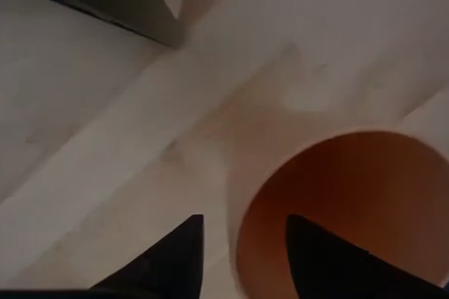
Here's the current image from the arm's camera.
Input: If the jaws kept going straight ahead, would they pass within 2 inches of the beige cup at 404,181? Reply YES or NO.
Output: NO
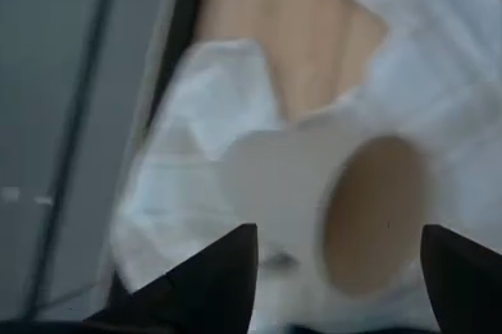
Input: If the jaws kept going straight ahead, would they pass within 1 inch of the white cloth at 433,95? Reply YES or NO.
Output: NO
